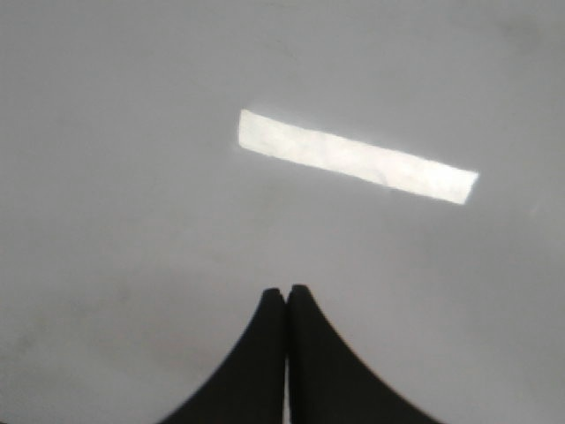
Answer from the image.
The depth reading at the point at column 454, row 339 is 20 cm.
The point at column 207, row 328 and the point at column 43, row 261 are 8 cm apart.
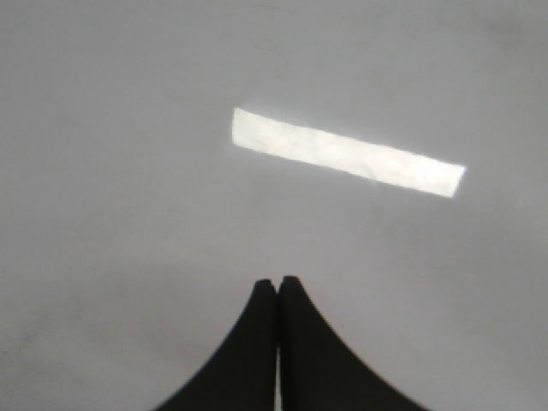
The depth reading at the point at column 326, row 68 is 25 cm.
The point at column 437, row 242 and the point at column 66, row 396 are 18 cm apart.
